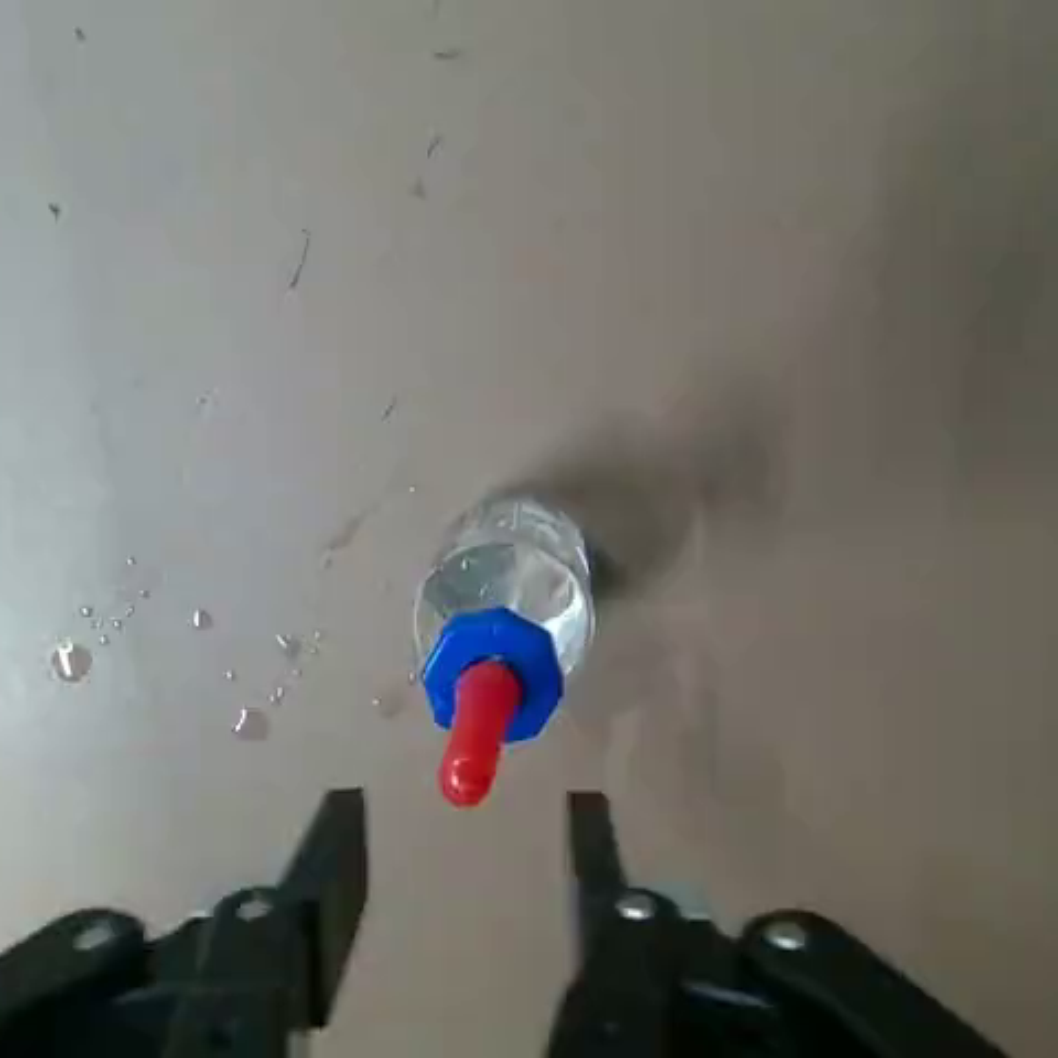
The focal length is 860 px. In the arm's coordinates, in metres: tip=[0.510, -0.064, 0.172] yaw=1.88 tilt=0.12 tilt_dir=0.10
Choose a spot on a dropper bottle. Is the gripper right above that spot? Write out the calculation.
Dropper bottle: pixel (503, 620)
Going straight down, the gripper lands at: (481, 750)
Error right in the image ≈ 0.003 m
Error up in the image ≈ 0.017 m
Image right, in the arm's axes = (cos(yaw), sin(yaw)) = (cos(1.88), sin(1.88)) = (-0.304, 0.953)
Image up, in the arm's axes = (-sin(yaw), cos(yaw)) = (-0.953, -0.304)
Move = error right × image right + error up × image up = 0.003 × (-0.304, 0.953) + 0.017 × (-0.953, -0.304) = (-0.017, -0.002) m
New position = tip + move = (0.510, -0.064) + (-0.017, -0.002) = (0.493, -0.066) m
Distance to move = √((-0.017)² + (-0.002)²) = 0.017 m
Lined up (within 0.02 m)? 0.017 < 0.02, so yes
